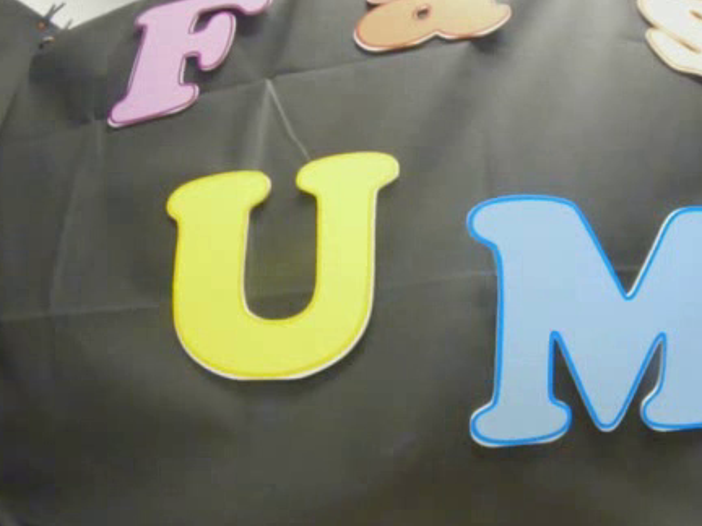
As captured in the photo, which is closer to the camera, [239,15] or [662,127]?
[662,127]

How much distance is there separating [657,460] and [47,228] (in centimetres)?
108.4

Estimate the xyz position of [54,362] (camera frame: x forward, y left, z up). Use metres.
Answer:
(0.780, 0.518, -0.155)

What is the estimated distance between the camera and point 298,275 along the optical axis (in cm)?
70.6

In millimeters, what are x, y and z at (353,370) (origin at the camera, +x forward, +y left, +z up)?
(647, -1, -154)

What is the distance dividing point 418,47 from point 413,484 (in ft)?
2.443

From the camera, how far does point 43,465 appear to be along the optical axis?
2.423ft

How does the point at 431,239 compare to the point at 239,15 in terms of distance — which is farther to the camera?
the point at 239,15

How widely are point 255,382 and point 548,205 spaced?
46.8 cm

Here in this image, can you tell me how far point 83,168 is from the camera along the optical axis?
2.916 ft

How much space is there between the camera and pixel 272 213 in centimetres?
74.7

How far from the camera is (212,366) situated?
2.285 ft

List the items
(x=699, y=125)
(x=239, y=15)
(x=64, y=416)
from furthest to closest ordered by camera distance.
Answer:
(x=239, y=15) > (x=64, y=416) > (x=699, y=125)

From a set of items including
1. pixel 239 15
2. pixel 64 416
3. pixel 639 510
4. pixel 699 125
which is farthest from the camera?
pixel 239 15

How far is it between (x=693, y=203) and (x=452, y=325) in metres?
0.392

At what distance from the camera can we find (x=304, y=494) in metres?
0.615

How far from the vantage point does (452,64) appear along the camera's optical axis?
2.504ft

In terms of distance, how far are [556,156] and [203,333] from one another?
56.1 centimetres

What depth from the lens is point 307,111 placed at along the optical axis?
31.24 inches

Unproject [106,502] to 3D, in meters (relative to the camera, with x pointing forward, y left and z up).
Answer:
(0.687, 0.415, -0.392)

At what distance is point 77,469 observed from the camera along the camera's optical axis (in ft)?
2.348

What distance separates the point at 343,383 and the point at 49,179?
0.762 metres

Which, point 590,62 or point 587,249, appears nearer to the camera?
point 587,249
